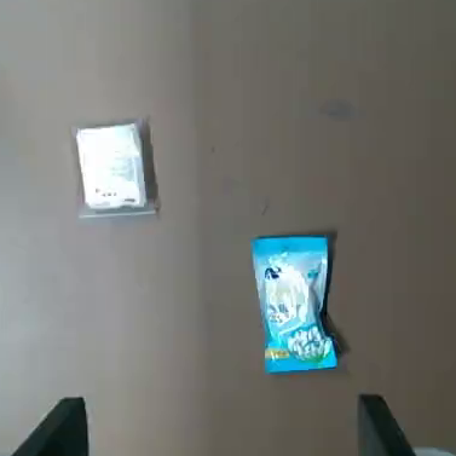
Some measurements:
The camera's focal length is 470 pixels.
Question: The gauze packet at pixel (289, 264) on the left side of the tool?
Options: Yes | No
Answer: No

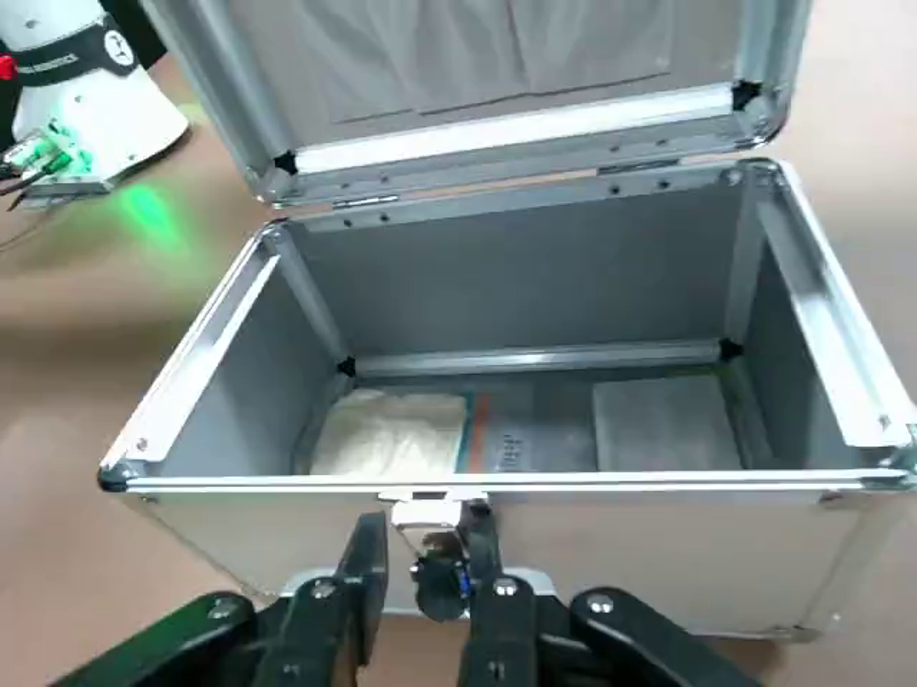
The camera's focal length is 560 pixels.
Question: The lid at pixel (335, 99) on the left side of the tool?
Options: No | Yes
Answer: Yes

